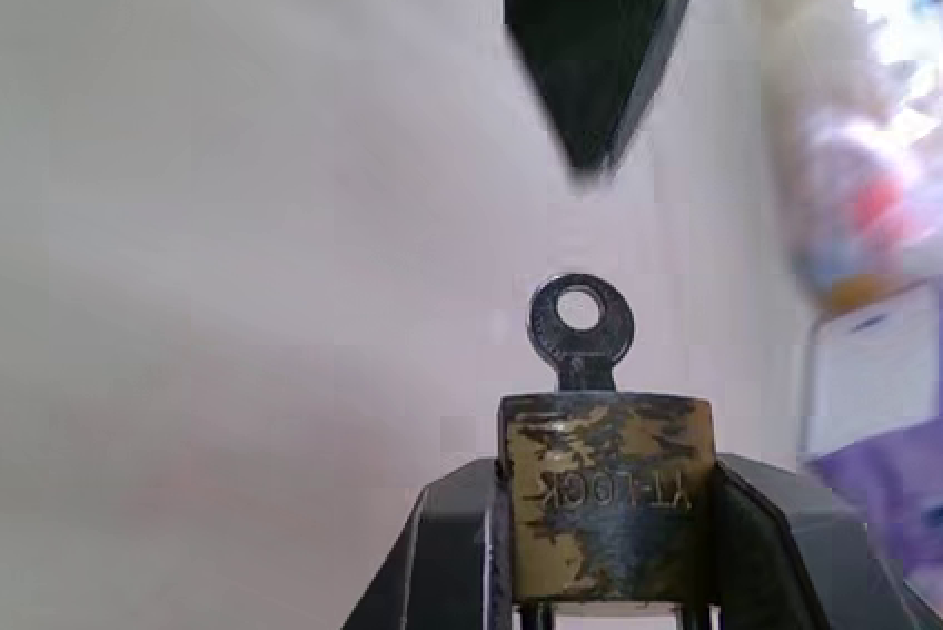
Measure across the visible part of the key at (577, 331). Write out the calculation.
Actual size ≈ 1.2 cm
Edge pixels: (528, 331), (632, 331)
Size in the image = 632 - 528 = 104 px
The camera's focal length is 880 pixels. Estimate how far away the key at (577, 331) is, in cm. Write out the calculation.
Depth = focal length · actual size / size in the image = 880 · 1.2 / 104 = 10.2 cm
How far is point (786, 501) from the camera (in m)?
0.080
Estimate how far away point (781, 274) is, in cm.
39.1
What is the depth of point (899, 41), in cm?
46.4
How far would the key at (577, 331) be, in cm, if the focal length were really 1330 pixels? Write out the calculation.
Depth = focal length · actual size / size in the image = 1330 · 1.2 / 104 = 15.3 cm
